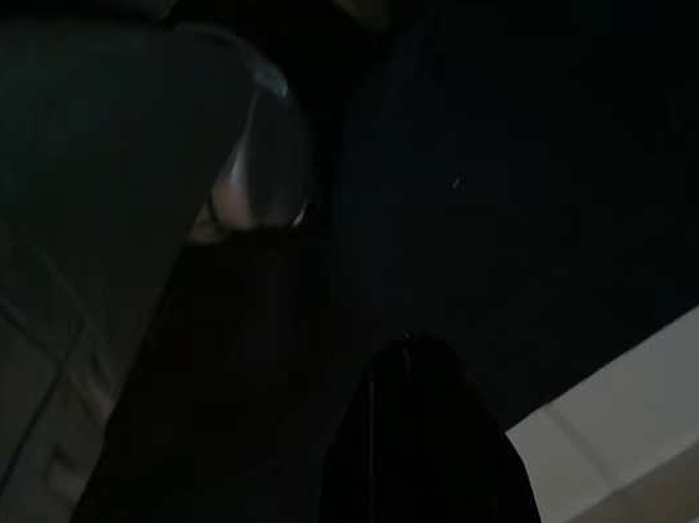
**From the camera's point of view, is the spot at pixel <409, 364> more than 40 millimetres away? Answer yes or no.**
yes

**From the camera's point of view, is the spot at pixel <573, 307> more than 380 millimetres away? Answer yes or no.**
yes

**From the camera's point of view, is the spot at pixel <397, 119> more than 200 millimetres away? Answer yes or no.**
yes

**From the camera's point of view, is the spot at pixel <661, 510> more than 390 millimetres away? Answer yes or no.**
yes

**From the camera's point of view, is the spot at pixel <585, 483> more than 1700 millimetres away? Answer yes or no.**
no

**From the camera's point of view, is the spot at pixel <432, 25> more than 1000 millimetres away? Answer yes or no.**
no

